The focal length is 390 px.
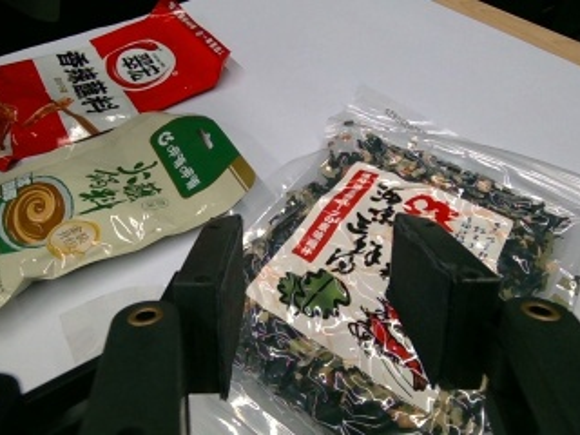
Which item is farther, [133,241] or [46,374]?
[133,241]

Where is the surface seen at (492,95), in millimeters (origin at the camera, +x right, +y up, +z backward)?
(163, 99, -318)

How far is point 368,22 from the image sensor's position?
16.06 inches

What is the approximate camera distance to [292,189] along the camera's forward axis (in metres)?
0.246

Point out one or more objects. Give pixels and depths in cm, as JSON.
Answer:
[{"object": "bag", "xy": [479, 231], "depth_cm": 21.7}]

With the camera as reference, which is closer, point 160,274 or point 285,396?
point 285,396

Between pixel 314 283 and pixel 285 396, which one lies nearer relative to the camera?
pixel 285 396

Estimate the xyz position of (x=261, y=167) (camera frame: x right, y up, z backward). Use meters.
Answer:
(-0.020, 0.035, -0.281)

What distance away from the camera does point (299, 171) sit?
25.8 centimetres

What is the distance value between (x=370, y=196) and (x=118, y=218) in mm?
157

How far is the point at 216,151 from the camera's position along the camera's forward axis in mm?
270

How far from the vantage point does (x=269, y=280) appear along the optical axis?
203mm

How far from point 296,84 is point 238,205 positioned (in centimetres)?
14.6

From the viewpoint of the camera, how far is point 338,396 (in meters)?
0.169

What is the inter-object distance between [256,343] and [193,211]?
0.105m

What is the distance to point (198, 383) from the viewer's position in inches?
2.91

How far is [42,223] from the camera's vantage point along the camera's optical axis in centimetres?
23.9

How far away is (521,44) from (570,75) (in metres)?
0.057
